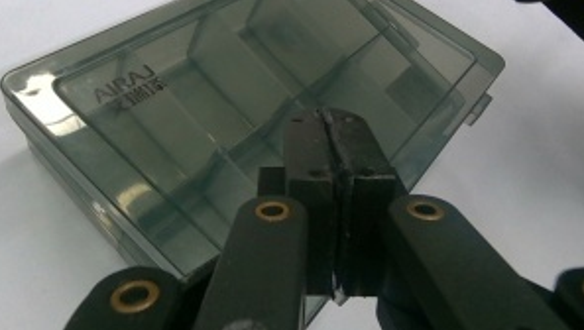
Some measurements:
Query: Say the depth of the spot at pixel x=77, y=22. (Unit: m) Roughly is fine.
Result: 0.22
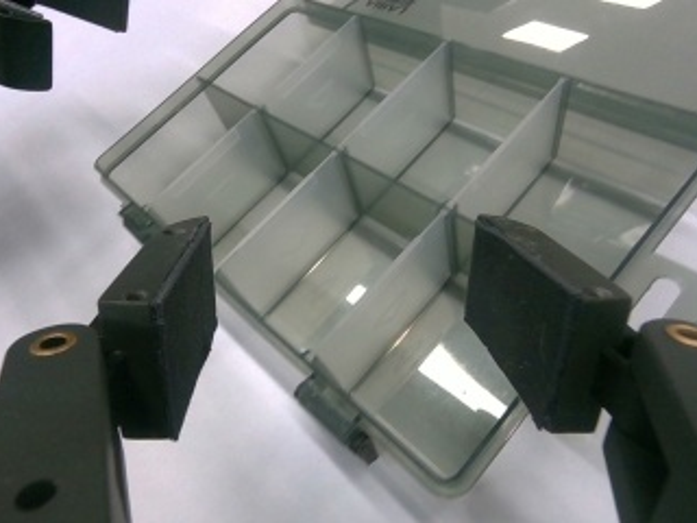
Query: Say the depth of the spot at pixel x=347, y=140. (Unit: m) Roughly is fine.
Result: 0.17
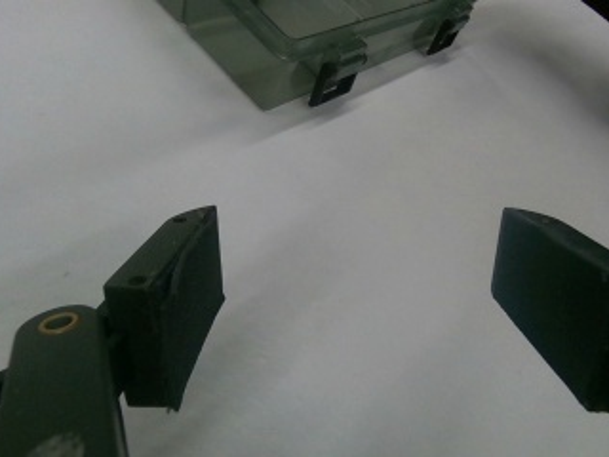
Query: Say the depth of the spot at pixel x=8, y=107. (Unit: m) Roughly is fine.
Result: 0.15
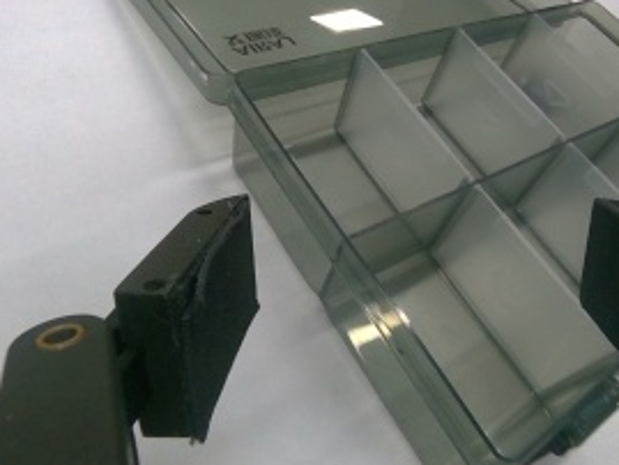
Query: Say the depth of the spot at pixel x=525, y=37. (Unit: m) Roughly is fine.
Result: 0.22
